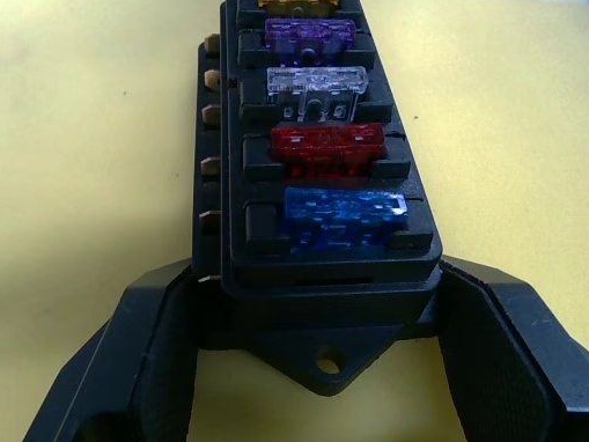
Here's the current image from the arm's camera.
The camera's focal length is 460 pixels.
From this vantage point, how far off is the point at (406, 284)? (in mm) No need to be exact. 82 mm
What is the distance between the camera and the point at (427, 415)? (in mm) No need to be exact. 90 mm
Farther one, the point at (60, 37) or the point at (451, 436)? the point at (60, 37)
Which object has the greater depth, the point at (12, 176) or the point at (492, 126)? the point at (492, 126)
What's the spatial distance between the point at (319, 50) and the point at (406, 284)? (in mm) No need to be exact. 61 mm
